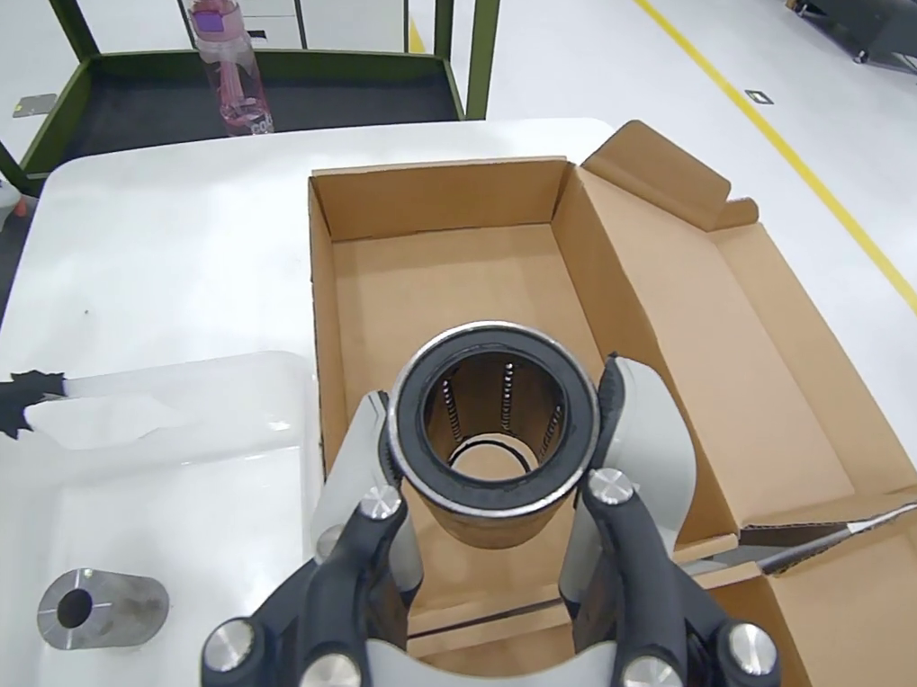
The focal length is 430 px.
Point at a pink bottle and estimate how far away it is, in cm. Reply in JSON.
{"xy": [223, 42], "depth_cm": 56.4}
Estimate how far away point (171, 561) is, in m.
0.256
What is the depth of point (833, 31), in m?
2.676
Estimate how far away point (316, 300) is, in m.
0.274
